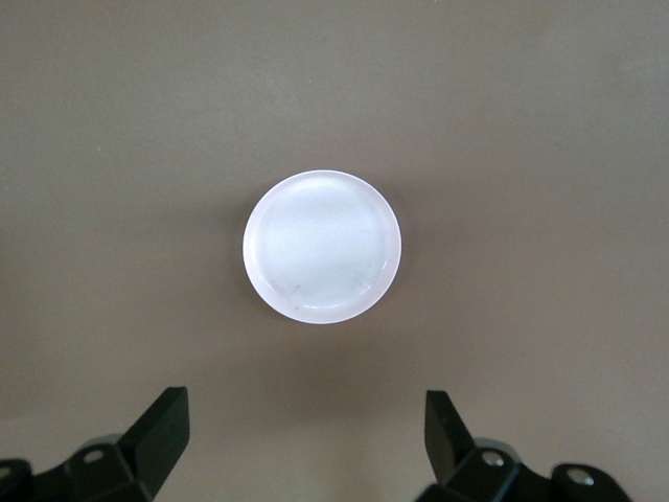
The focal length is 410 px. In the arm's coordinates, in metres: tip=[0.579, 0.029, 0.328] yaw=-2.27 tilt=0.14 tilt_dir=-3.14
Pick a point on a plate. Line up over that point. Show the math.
Plate: at (321, 234)
Spot straight below the gripper: (299, 241)
Offset right in the picture ~ 0.026 m
Offset up in the picture ~ 0.008 m
Picture right, in the arm's axes = (cos(yaw), sin(yaw)) = (cos(-2.27), sin(-2.27)) = (-0.644, -0.765)
Picture up, in the arm's axes = (-sin(yaw), cos(yaw)) = (0.765, -0.644)
Move = offset right * picture right + offset up * picture up = 0.026 * (-0.644, -0.765) + 0.008 * (0.765, -0.644) = (-0.011, -0.025) m
Goal = tip + move = (0.579, 0.029) + (-0.011, -0.025) = (0.568, 0.004) m
Length of the move = sqrt((-0.011)**2 + (-0.025)**2) = 0.027 m
Lined up before moving (within 0.02 m)? 0.027 >= 0.02, so no
